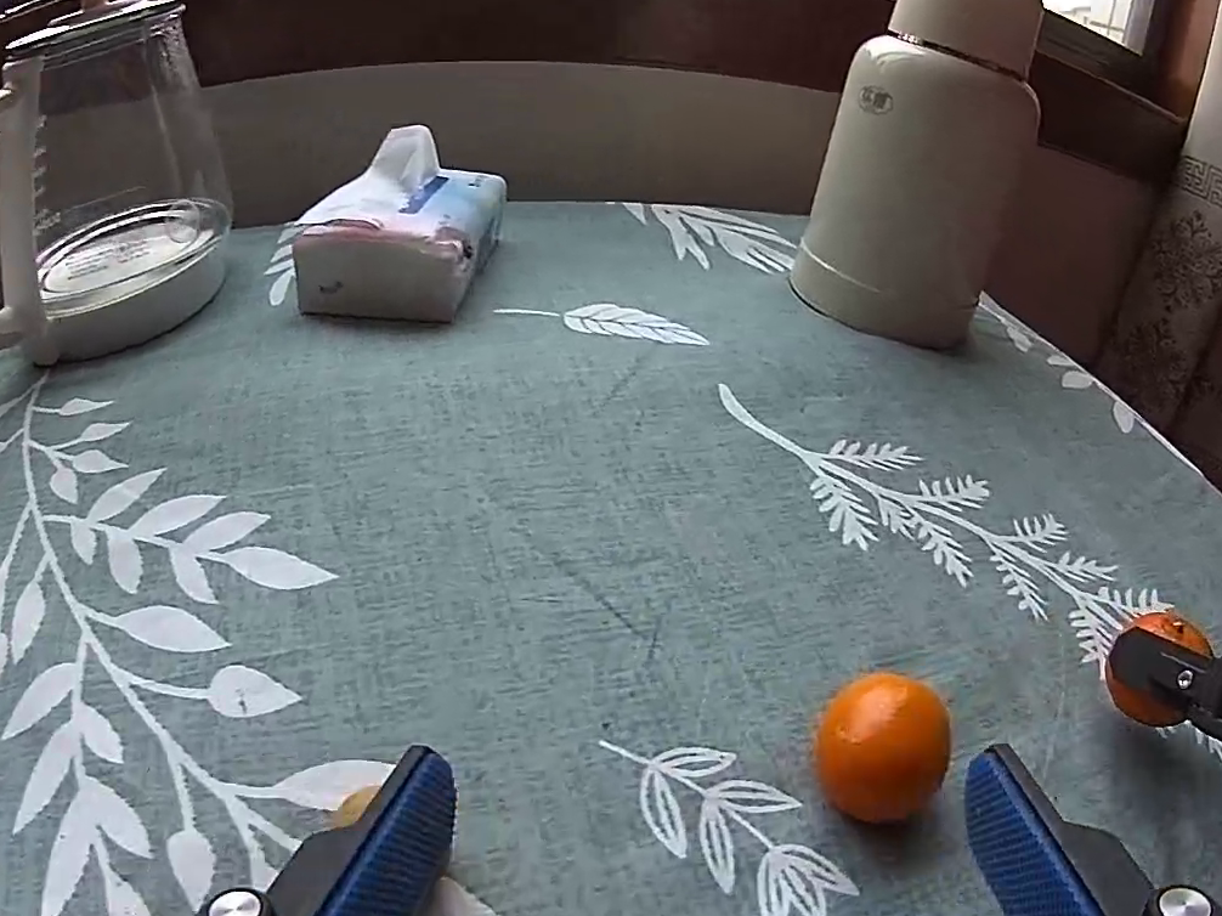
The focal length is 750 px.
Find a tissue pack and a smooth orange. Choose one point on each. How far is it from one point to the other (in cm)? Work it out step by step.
Tissue pack: at (405, 236), depth ≈ 32.7 cm
Smooth orange: at (883, 740), depth ≈ 18.3 cm
Gap across the image ≈ 28.3 cm
Depth gap = 32.7 - 18.3 = 14.4 cm
Distance = sqrt(gap across the image^2 + depth gap^2) = sqrt(28.3^2 + 14.4^2) = 31.8 cm
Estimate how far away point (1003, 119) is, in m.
0.351
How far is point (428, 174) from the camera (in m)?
0.380
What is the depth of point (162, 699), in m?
0.175
